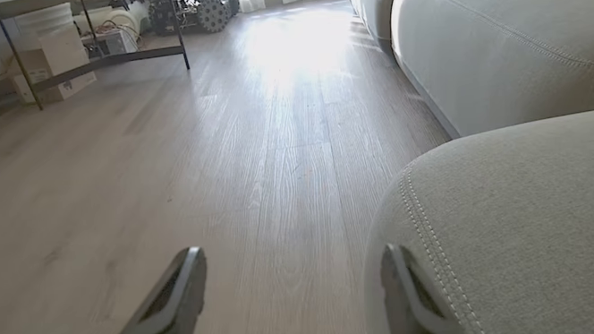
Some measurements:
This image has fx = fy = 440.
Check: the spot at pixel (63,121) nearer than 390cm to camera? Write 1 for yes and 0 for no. 1
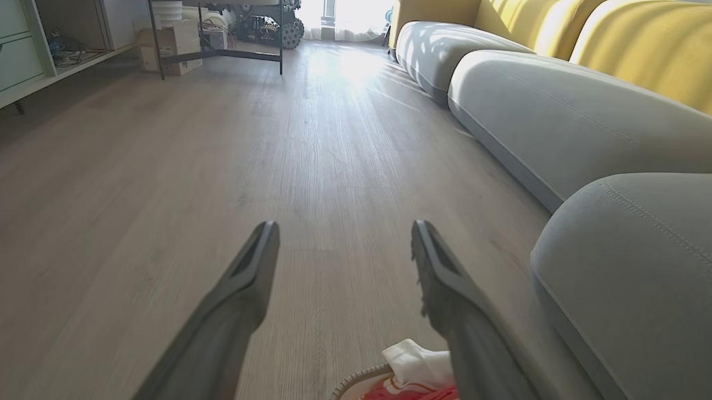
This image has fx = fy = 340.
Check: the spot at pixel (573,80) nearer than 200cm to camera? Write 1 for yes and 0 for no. 1
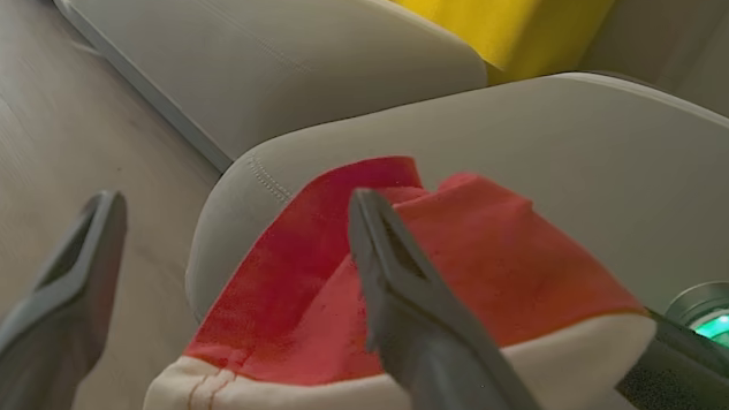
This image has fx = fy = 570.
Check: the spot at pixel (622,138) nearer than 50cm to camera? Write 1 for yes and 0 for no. 0
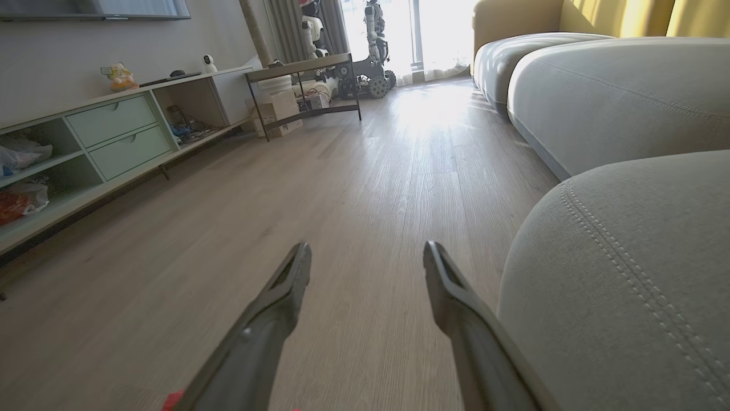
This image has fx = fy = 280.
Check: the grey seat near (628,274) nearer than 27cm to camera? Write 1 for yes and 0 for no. 1
